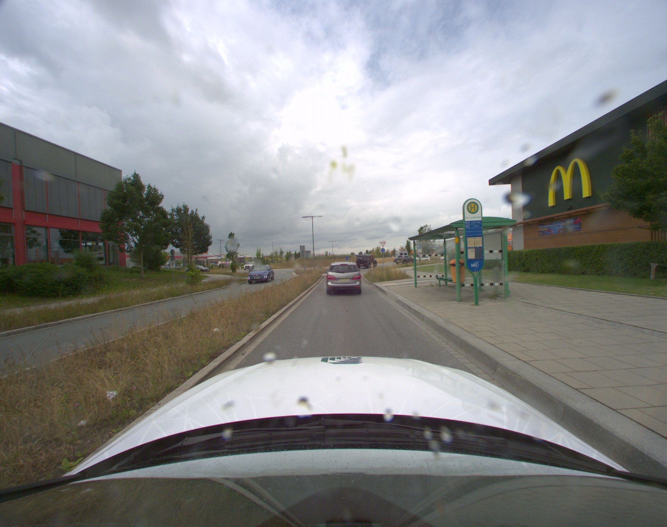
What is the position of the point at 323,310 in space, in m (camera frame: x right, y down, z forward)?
(-0.49, 1.55, 8.18)

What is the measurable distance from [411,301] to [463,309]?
6.16 feet

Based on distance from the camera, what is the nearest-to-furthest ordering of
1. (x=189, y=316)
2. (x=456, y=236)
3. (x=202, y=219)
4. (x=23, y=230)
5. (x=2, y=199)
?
(x=189, y=316) < (x=456, y=236) < (x=2, y=199) < (x=23, y=230) < (x=202, y=219)

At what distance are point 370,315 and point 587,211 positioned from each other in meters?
20.4

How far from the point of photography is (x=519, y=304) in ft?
21.6

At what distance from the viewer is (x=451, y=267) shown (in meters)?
7.93

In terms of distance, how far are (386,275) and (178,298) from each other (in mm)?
12918

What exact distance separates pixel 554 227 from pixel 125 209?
3508cm

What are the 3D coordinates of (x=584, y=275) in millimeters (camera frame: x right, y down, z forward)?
(11281, 598, 11430)

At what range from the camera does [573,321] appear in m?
4.81

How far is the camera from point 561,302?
6433mm

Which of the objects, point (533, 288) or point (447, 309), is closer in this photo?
point (447, 309)

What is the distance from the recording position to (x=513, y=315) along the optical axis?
18.0 ft

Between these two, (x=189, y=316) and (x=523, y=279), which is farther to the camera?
(x=523, y=279)

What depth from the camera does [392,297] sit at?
33.5 feet

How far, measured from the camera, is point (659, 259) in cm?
900

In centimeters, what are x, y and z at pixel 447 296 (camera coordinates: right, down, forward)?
(386, 120, 877)

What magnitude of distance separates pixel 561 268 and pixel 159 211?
30.2 meters

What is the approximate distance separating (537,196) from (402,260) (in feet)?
60.6

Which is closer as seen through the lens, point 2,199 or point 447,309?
point 447,309

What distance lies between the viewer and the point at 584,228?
1795cm

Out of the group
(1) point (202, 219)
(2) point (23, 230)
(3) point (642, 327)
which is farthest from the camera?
(1) point (202, 219)

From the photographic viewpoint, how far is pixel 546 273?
1384 cm
